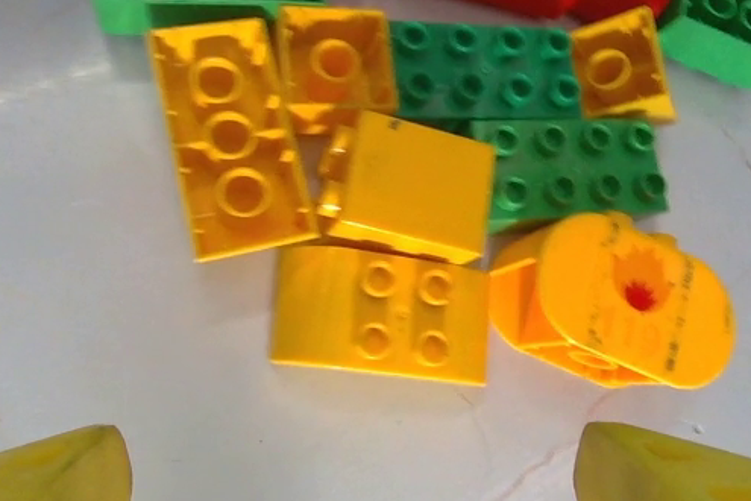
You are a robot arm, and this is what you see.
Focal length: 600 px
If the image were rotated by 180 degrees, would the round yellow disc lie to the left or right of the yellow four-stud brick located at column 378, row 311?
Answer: left
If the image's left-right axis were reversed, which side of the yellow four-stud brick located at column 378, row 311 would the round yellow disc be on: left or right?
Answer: left
